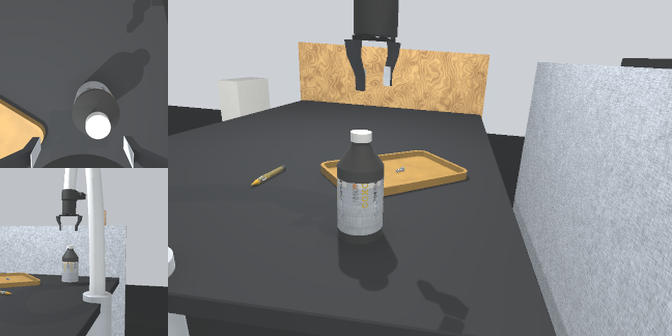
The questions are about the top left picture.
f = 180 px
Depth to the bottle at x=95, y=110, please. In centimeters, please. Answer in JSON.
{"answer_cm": 23.3}

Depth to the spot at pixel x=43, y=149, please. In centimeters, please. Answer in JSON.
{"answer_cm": 39.6}

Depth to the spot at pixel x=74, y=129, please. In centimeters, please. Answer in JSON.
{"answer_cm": 38.8}

